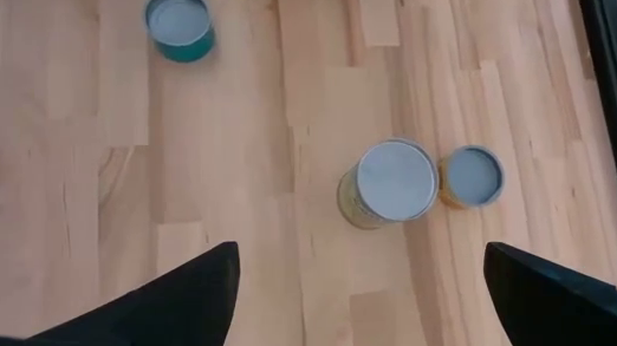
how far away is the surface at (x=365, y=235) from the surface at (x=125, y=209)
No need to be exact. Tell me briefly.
The estimated distance from the surface at (x=365, y=235) to the surface at (x=125, y=209) is 0.24 m.

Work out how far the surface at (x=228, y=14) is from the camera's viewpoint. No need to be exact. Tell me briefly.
Looking through the camera, the surface at (x=228, y=14) is about 0.43 m away.

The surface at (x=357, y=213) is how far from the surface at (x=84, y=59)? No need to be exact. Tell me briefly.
Taking depth into account, the surface at (x=84, y=59) and the surface at (x=357, y=213) are 0.31 m apart.

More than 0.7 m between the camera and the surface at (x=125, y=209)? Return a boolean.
false

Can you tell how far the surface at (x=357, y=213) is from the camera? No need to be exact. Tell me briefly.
In this image, the depth of the surface at (x=357, y=213) is roughly 0.34 m.

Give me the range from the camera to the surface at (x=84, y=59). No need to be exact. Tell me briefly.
From the viewpoint of this photo, the surface at (x=84, y=59) is 0.40 m away.

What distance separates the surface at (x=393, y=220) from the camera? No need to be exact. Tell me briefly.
From the viewpoint of this photo, the surface at (x=393, y=220) is 0.30 m away.

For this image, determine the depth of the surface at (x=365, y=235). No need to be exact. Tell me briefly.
The surface at (x=365, y=235) lies at roughly 0.39 m from the camera.

